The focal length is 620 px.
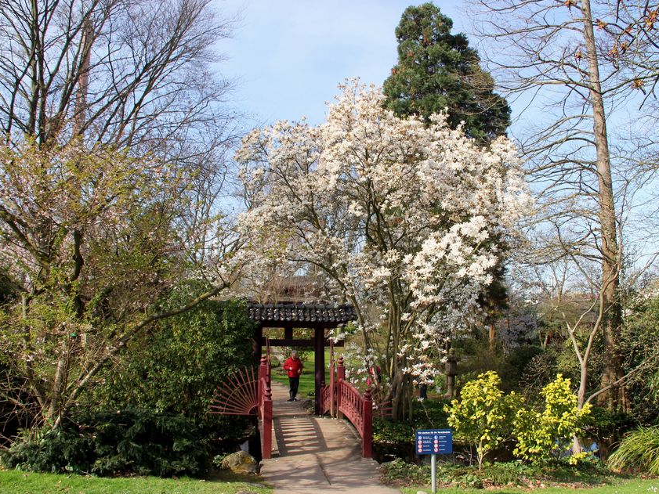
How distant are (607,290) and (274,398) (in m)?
10.0

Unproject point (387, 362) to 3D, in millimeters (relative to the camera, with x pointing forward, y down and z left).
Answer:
(13215, 2476, -1249)

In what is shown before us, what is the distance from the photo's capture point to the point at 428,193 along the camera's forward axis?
12.3 metres

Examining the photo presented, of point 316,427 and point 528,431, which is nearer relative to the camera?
point 528,431

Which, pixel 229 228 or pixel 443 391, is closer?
pixel 229 228

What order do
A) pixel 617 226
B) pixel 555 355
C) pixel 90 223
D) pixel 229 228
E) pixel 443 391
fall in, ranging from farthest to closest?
1. pixel 443 391
2. pixel 555 355
3. pixel 617 226
4. pixel 229 228
5. pixel 90 223

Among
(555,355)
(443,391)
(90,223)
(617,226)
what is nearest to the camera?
(90,223)

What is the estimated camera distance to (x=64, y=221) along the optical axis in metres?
8.52

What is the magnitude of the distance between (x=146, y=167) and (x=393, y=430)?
23.5ft

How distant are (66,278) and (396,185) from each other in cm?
621

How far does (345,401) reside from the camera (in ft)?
41.5

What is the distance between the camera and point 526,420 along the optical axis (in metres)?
9.22

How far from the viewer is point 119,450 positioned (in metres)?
8.71

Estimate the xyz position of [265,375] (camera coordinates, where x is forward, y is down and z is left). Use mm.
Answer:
(12673, 2636, 1315)

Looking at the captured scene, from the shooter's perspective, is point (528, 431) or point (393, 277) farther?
point (393, 277)

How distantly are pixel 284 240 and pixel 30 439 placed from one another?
515cm

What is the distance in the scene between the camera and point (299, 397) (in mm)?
19019

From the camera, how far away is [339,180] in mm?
12549

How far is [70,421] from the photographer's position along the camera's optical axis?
8969 millimetres

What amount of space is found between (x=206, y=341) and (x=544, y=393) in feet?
21.8

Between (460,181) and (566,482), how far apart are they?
5.97m

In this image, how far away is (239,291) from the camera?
14699 millimetres

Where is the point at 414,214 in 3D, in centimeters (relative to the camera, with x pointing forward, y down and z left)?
(1262, -68, -174)
